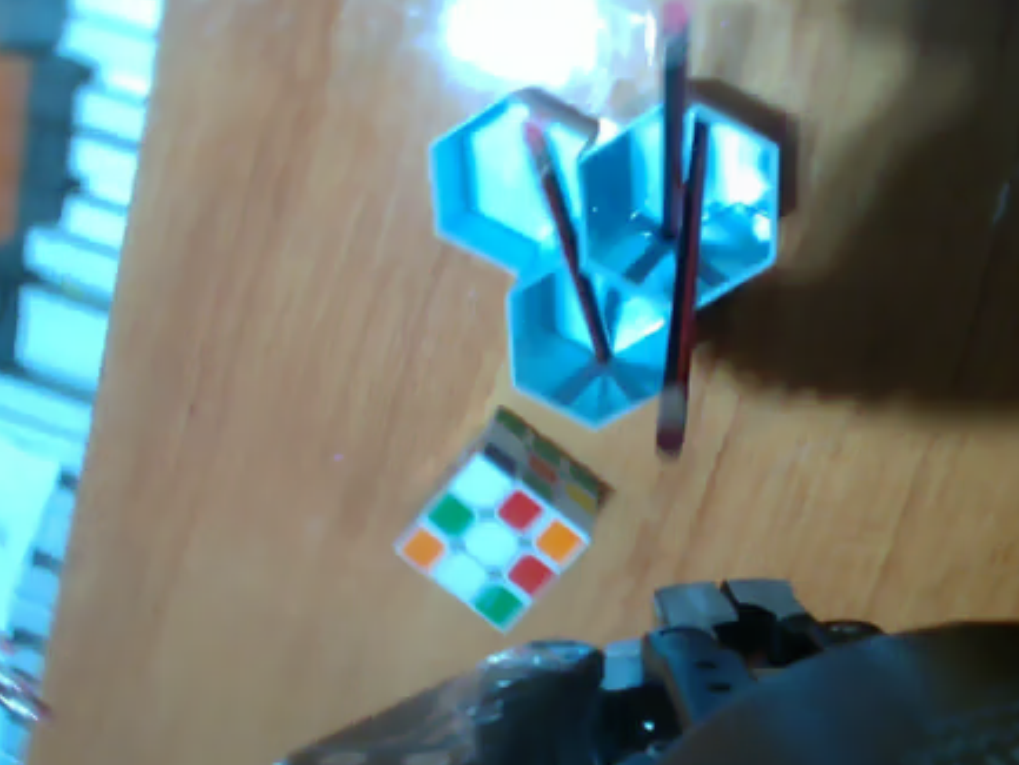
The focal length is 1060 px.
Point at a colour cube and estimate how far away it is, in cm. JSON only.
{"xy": [500, 535], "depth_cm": 40.5}
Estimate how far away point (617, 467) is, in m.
0.452
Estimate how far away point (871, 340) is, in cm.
42.4
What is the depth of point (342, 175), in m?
0.426
